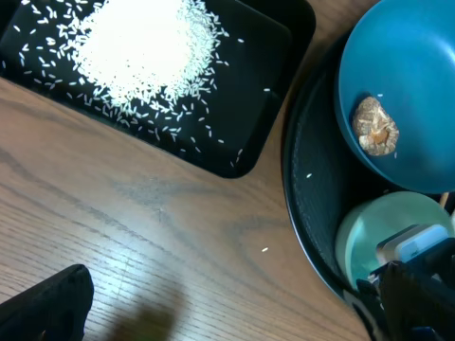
To line the gripper up with the large dark blue bowl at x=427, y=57, it needs to move 21.5 cm right.
The gap from the gripper tips to the round black tray at x=331, y=184 is around 25.5 cm.
You point straight at the shallow black rectangular tray at x=274, y=27 after moving 3.9 cm right and 6.5 cm up.
Projected onto the approach axis, the distance from the fingertips to the shallow black rectangular tray at x=274, y=27 comes to 28.6 cm.
